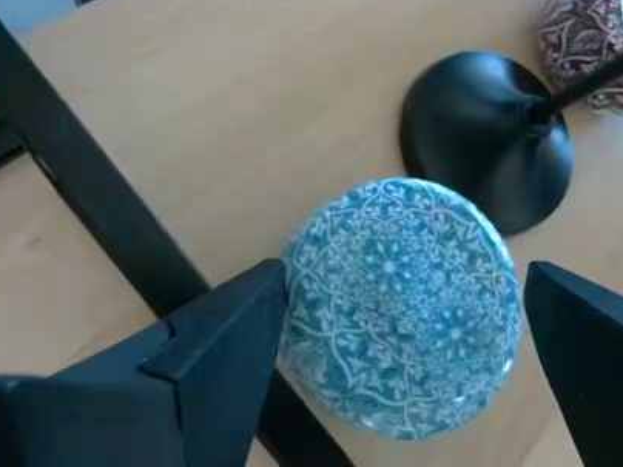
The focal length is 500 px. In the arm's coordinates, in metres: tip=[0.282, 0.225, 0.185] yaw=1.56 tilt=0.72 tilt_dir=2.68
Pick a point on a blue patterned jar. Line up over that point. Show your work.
Blue patterned jar: at (400, 304)
Spot straight below the gripper: (394, 284)
Offset right in the image: about 0.001 m
Offset up in the image: about -0.005 m
Image right, in the arm's axes = (cos(yaw), sin(yaw)) = (cos(1.56), sin(1.56)) = (0.011, 1.000)
Image up, in the arm's axes = (-sin(yaw), cos(yaw)) = (-1.000, 0.011)
Move = offset right * image right + offset up * image up = 0.001 * (0.011, 1.000) + (-0.005) * (-1.000, 0.011) = (0.005, 0.001) m
Goal = tip + move = (0.282, 0.225) + (0.005, 0.001) = (0.287, 0.226) m
Distance to move = sqrt(0.005^2 + 0.001^2) = 0.005 m
Already lined up (within 0.02 m)? 0.005 < 0.02, so yes
